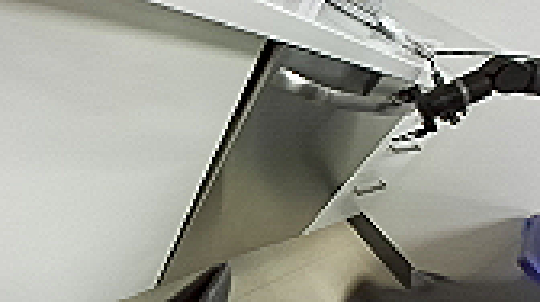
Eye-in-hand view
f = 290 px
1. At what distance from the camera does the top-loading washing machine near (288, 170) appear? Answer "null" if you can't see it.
null
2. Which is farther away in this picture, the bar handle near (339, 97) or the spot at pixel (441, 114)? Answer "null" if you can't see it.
the spot at pixel (441, 114)
